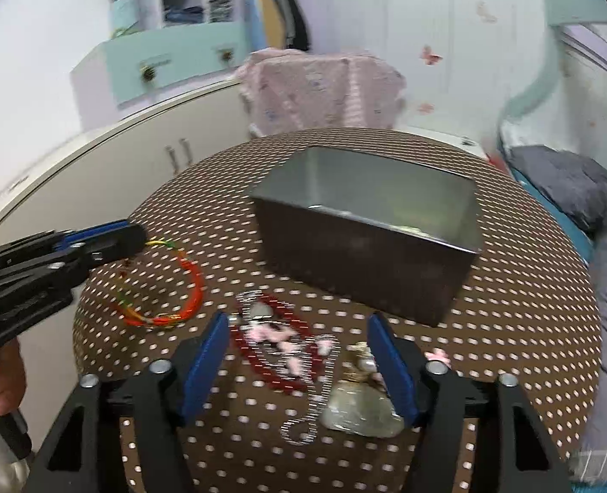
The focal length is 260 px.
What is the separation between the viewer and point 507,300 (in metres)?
0.16

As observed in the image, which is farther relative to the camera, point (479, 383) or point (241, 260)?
point (241, 260)

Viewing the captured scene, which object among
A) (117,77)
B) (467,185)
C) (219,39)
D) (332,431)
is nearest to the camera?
(332,431)

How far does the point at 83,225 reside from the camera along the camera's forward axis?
1.695ft

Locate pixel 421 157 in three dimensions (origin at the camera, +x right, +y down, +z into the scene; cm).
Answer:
(17.2, -13.0, 34.4)

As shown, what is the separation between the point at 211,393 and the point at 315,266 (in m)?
0.10

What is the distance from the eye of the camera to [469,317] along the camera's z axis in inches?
6.08

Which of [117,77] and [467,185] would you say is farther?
[117,77]

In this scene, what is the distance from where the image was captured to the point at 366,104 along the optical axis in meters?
0.90

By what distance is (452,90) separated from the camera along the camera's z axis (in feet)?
3.82

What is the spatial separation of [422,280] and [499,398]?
0.09 m

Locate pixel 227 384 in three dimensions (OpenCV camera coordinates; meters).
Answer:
(-0.044, 0.080, 0.135)

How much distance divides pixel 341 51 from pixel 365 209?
1.55 m

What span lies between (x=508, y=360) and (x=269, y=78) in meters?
1.13

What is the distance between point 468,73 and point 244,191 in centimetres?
156.3

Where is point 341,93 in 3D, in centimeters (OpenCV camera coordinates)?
(14.3, -56.2, 84.8)

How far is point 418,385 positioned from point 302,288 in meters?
0.13

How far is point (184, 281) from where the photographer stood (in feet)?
0.65

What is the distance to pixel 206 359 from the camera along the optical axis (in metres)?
0.08

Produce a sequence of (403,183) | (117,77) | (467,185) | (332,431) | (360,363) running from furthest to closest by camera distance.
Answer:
(117,77) > (403,183) > (467,185) > (360,363) > (332,431)

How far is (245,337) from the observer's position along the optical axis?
0.15 metres

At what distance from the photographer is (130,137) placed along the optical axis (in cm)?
58.2
